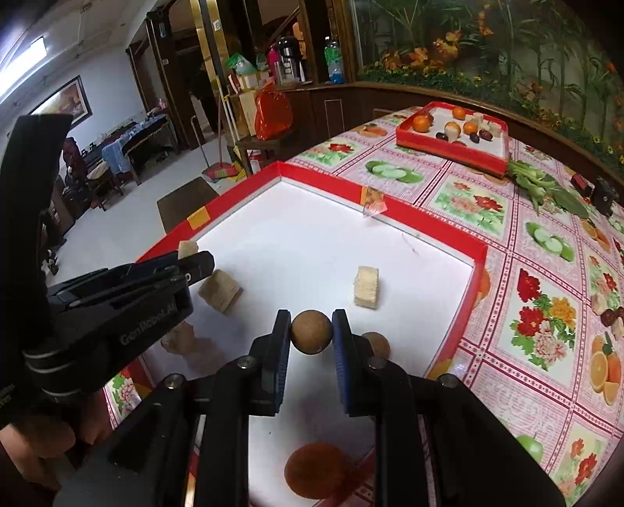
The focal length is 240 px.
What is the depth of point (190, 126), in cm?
251.4
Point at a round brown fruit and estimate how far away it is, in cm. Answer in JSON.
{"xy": [312, 332], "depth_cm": 10.0}
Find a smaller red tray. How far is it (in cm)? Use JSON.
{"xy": [449, 150], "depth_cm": 26.6}
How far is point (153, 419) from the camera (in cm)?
4.5
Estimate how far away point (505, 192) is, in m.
0.217
